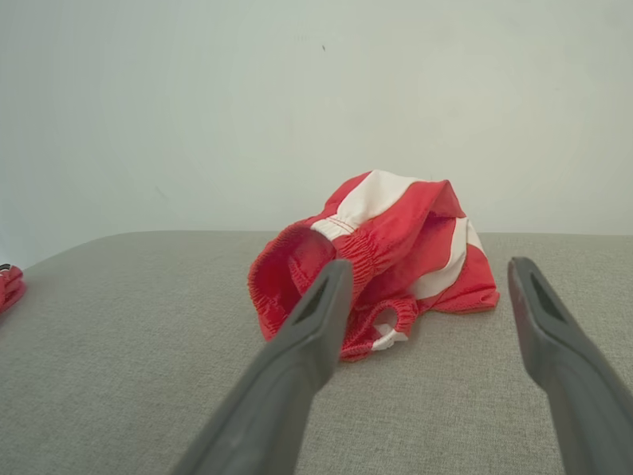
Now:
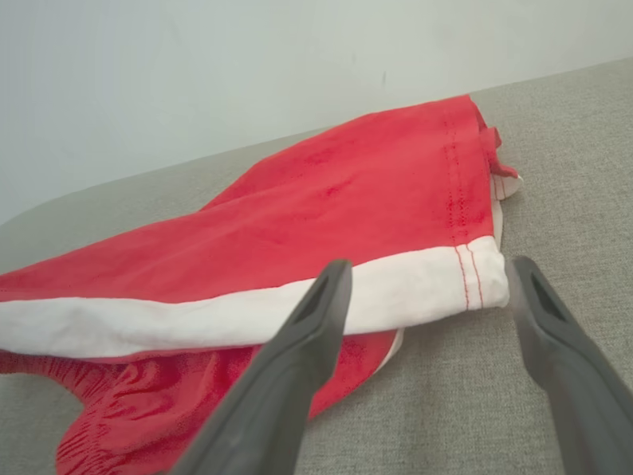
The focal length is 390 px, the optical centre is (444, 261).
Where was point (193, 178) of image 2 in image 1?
hidden
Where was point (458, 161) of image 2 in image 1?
hidden
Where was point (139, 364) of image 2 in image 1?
hidden
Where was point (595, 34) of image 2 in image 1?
out of view
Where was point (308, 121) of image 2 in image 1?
hidden
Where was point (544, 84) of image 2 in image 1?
[598, 245]
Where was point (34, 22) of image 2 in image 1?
[181, 86]
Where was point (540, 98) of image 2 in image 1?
[596, 259]
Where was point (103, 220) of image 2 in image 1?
[202, 270]
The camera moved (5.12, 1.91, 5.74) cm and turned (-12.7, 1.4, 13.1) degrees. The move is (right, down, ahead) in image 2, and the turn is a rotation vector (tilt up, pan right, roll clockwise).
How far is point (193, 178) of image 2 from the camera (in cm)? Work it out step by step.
In image 1: hidden, so can't triangulate
Estimated depth: about 41.1 cm
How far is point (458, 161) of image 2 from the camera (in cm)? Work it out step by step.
In image 1: hidden, so can't triangulate
Estimated depth: about 20.5 cm
